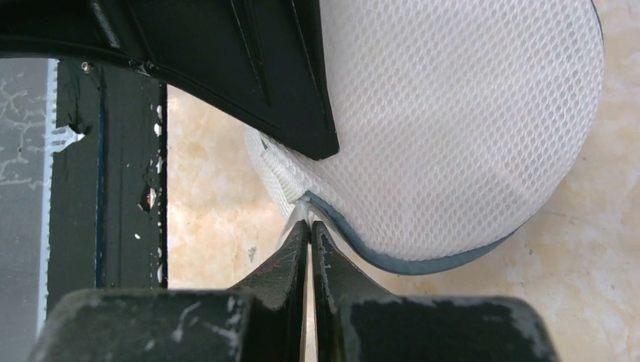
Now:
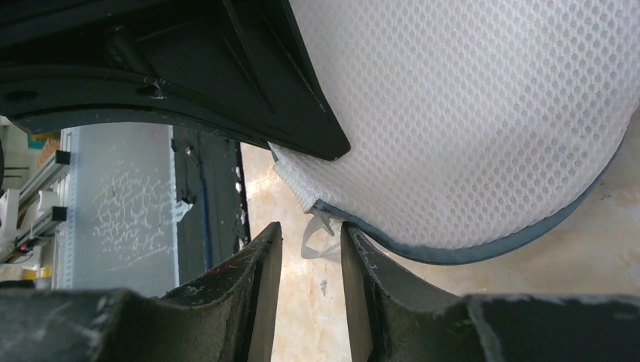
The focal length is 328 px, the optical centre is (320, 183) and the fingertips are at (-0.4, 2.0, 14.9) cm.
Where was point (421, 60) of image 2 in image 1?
[428, 81]
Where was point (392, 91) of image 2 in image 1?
[393, 102]
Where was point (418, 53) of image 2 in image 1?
[428, 72]
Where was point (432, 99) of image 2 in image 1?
[425, 120]
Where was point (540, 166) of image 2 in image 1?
[491, 204]
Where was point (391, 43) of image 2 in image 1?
[406, 53]
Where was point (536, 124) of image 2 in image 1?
[499, 167]
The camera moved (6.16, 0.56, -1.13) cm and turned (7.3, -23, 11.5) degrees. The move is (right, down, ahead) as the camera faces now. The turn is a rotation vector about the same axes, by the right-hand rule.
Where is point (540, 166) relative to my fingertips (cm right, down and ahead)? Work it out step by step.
In image 1: (491, 204)
Lens distortion: small
Without the rotation = (491, 204) rotated by (-7.3, 23, -11.5) degrees = (728, 198)
Shift in x = 728 - 540 = 188 px
Pixels from centre = 728 - 320 = 408 px
Depth = (focal length * move right - pixels from centre * move ahead) / shift = (328 * 6.16 - 408 * (-1.13)) / 188 = (2020.48 - (-461.04)) / 188 = 2481.52 / 188 = 13.2 cm
Right of the camera = (x - centre x) * depth / focal length = (540 - 320) * 13.2 / 328 = 8.9 cm
Down from the camera = (y - centre y) * depth / focal length = (166 - 183) * 13.2 / 328 = -0.7 cm
Offset = (right, down, depth) - fingertips = (8.9, -0.7, 13.2) - (-0.4, 2.0, 14.9) = (9.3, -2.7, -1.7) cm
Would the fingertips close on that exact spot? no
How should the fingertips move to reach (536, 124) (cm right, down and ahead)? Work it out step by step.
In image 1: (499, 167)
Lens distortion: small
Without the rotation = (499, 167) rotated by (-7.3, 23, -11.5) degrees = (724, 145)
Shift in x = 724 - 536 = 188 px
Pixels from centre = 724 - 320 = 404 px
Depth = (focal length * move right - pixels from centre * move ahead) / shift = (328 * 6.16 - 404 * (-1.13)) / 188 = (2020.48 - (-456.52)) / 188 = 2477 / 188 = 13.2 cm
Right of the camera = (x - centre x) * depth / focal length = (536 - 320) * 13.2 / 328 = 8.7 cm
Down from the camera = (y - centre y) * depth / focal length = (124 - 183) * 13.2 / 328 = -2.4 cm
Offset = (right, down, depth) - fingertips = (8.7, -2.4, 13.2) - (-0.4, 2.0, 14.9) = (9.1, -4.4, -1.7) cm
Would the fingertips close on that exact spot? no
